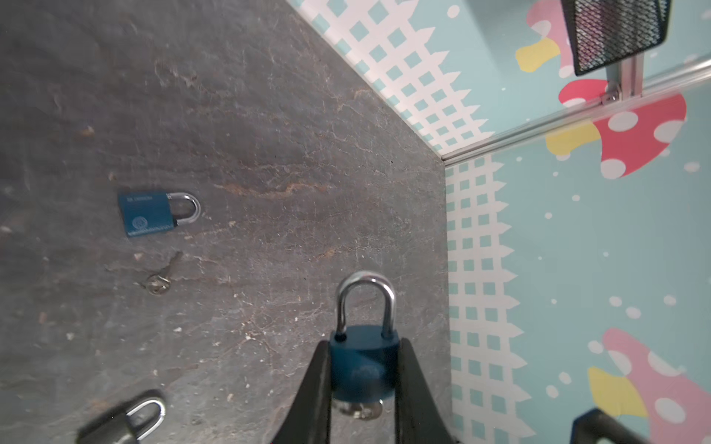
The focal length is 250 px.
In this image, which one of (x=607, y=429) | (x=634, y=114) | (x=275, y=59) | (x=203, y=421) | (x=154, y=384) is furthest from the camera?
(x=634, y=114)

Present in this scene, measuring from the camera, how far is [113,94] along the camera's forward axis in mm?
239

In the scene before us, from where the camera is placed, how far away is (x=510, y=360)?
1.889ft

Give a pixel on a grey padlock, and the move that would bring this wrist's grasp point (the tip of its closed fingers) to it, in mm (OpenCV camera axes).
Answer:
(127, 419), offset (-190, 106, 109)

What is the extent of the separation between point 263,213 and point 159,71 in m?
0.181

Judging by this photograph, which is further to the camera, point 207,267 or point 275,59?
point 275,59

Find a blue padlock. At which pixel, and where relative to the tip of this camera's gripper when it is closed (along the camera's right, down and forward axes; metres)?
[364,365], offset (0.002, -0.003, -0.009)

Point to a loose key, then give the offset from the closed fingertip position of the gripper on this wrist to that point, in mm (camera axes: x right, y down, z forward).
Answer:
[159, 280], offset (-193, 9, 145)

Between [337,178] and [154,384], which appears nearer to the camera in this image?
[154,384]

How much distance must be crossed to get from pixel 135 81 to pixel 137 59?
0.077 feet

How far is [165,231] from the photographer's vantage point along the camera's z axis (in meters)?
0.250

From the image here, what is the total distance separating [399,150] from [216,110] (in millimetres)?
412

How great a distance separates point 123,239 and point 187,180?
7.7 centimetres

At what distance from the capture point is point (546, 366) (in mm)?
530

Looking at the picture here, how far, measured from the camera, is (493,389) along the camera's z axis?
0.583 m

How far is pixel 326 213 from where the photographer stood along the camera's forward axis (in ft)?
1.339

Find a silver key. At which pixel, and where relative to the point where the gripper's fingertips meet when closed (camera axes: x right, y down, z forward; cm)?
(361, 409), offset (0.1, 1.6, -0.3)

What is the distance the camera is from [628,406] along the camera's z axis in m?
0.440

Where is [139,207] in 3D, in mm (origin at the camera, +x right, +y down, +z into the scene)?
(-203, -6, 227)

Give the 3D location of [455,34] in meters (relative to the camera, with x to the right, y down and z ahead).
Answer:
(0.190, -0.336, 0.495)

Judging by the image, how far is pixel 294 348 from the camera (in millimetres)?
328
